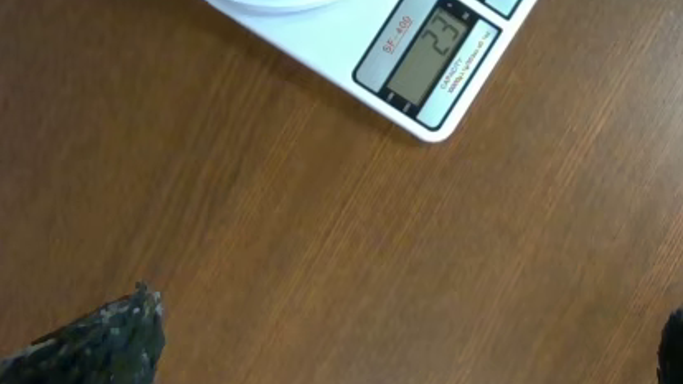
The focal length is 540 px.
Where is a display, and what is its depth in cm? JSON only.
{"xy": [442, 33], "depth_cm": 29.1}
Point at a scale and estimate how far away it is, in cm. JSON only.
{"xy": [395, 7], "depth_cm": 28.8}
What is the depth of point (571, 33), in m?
0.308
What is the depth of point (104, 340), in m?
0.078
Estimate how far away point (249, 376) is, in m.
0.302
